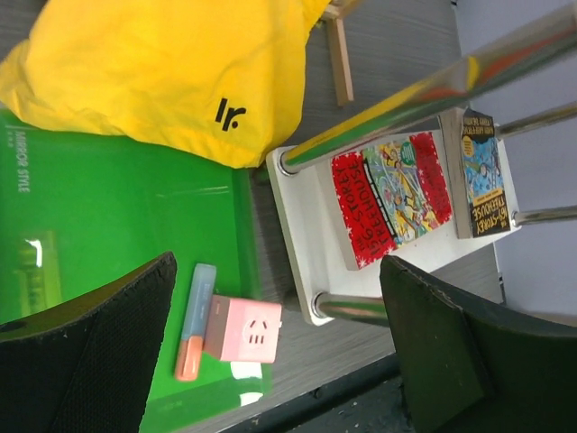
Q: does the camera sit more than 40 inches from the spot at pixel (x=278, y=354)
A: no
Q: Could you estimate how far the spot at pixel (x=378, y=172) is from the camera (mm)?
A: 429 millimetres
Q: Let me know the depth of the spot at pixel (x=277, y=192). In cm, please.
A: 38.2 centimetres
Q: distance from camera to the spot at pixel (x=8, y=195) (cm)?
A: 29.8 centimetres
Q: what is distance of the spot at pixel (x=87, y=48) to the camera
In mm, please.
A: 277 millimetres
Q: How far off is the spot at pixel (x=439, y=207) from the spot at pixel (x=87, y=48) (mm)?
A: 440 millimetres
